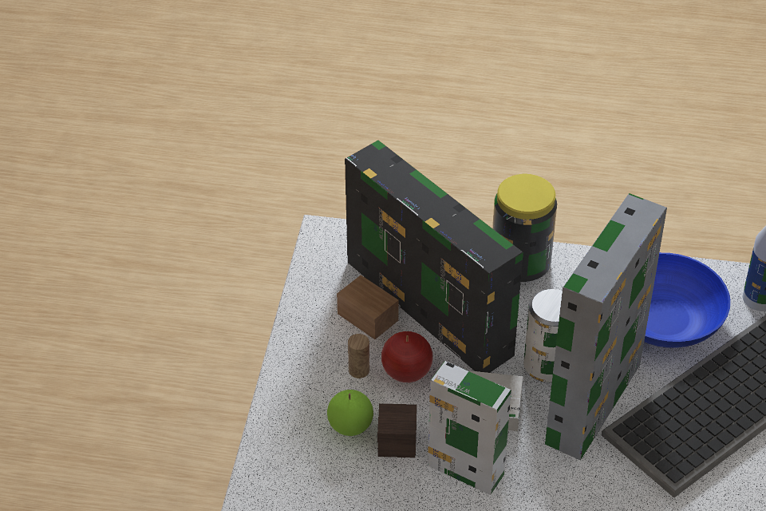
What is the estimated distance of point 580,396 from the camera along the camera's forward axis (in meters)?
1.971

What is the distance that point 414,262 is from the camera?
84.55 inches

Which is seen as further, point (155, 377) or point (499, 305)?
point (155, 377)

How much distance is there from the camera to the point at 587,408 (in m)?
1.979

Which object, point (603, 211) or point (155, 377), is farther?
point (603, 211)

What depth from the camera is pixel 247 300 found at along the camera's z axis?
322.7 centimetres

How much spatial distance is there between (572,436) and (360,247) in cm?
42.8

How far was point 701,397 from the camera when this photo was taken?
211.0 cm

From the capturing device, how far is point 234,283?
326.0cm

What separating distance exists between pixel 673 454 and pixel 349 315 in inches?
19.20

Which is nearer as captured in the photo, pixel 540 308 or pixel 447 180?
pixel 540 308

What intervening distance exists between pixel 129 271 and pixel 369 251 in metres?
1.163

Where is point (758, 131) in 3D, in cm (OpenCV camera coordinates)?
(84.9, -28.0, 359.0)

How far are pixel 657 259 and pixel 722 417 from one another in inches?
9.37

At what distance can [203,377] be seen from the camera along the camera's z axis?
3084mm

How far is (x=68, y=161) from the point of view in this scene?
11.561 ft

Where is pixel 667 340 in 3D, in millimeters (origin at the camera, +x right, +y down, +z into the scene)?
(383, 114, 2137)

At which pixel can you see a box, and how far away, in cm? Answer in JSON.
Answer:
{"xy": [467, 427], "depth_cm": 194.8}
